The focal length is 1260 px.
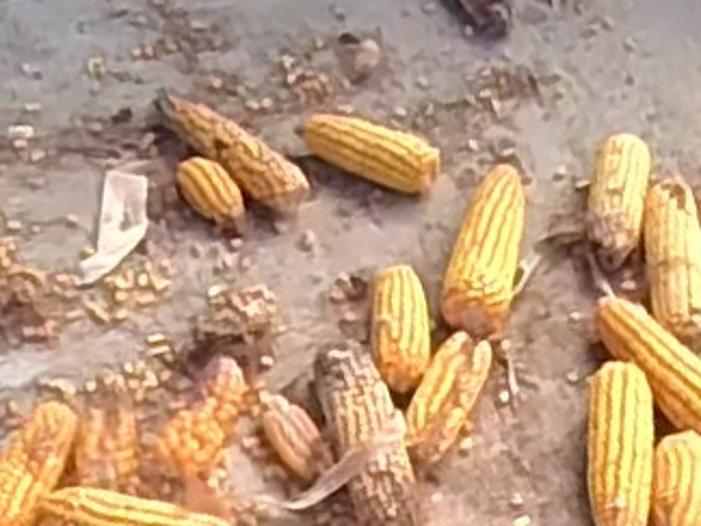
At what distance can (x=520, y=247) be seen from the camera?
1051 millimetres

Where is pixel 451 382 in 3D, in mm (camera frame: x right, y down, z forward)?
(74, 88, 919)

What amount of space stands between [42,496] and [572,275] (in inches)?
18.33

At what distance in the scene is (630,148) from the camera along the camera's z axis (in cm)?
109.8

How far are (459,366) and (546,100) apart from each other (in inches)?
15.59

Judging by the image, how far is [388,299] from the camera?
3.204ft

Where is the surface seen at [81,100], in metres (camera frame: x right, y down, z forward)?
(-0.258, -0.155, 1.230)

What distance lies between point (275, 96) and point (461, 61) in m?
0.195

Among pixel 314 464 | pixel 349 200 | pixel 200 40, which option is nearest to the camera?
pixel 314 464

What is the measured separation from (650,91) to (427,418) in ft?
1.652

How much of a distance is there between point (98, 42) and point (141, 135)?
16.7 centimetres

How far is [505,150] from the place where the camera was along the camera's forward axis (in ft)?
3.872

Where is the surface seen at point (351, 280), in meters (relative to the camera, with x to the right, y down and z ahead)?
(0.001, 0.015, 1.045)

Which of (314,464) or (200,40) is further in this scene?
(200,40)

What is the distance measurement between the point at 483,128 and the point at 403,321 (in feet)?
1.026

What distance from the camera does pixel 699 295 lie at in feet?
3.146

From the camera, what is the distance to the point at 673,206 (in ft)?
3.412

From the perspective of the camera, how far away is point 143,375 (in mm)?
966

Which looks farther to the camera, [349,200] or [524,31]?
[524,31]

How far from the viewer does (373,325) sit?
97.1cm

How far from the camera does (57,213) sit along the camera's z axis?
110.6 centimetres

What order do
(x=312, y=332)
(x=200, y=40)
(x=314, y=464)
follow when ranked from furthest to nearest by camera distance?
(x=200, y=40), (x=312, y=332), (x=314, y=464)
